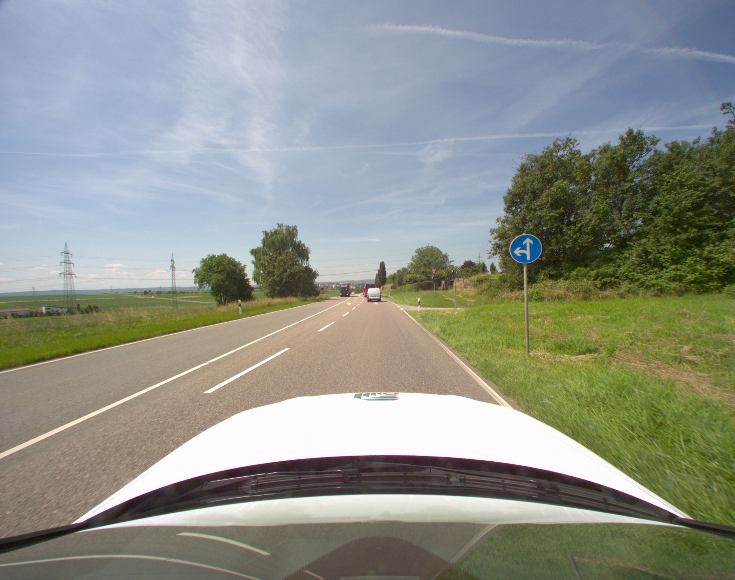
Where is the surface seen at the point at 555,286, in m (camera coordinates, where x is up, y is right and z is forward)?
(0.17, 13.54, 20.40)

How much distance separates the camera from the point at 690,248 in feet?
52.4

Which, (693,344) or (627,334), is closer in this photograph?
(693,344)

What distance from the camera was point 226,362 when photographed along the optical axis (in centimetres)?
610

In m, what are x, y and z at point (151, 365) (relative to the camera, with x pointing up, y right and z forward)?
(-1.71, -4.93, 6.13)

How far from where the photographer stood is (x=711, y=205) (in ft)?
54.1

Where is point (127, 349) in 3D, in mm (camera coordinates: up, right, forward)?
(-1749, -7037, 7906)

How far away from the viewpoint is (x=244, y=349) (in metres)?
7.49

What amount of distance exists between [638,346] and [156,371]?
9696mm

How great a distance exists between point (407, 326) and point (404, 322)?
1418 mm

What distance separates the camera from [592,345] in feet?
20.2

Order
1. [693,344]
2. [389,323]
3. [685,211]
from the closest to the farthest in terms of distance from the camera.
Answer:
[693,344] → [389,323] → [685,211]

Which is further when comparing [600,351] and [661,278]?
[661,278]

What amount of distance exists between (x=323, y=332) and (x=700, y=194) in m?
22.6

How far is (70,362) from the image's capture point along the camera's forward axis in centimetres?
647

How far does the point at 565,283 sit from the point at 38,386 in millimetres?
24930

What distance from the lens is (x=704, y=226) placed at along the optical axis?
52.8 feet

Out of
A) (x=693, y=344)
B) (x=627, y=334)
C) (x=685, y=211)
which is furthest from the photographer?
(x=685, y=211)

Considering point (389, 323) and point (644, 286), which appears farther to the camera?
point (644, 286)

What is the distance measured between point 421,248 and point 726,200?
61.1 meters

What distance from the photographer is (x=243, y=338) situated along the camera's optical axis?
31.0 ft

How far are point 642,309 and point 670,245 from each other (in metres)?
12.2

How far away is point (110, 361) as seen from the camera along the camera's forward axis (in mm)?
6586
